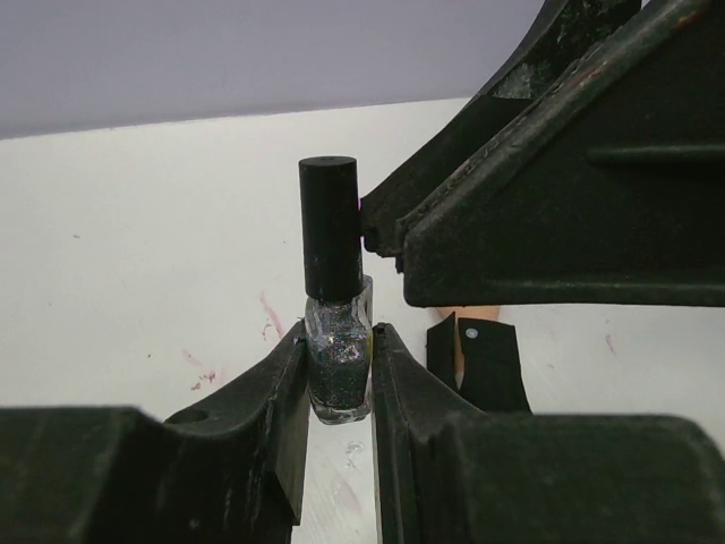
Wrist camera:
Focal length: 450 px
From the camera's viewpoint, the farther of point (400, 65) and point (573, 370) is point (400, 65).
In the comparison between point (93, 37) and point (463, 25), the closer to the camera is point (93, 37).
Measured from the camera, point (614, 314) is 57.1 cm away.
Depth comparison of point (663, 374) and point (496, 450): the farther is point (663, 374).
The actual distance between point (93, 37) and point (400, 65) is close to 46.8 cm.
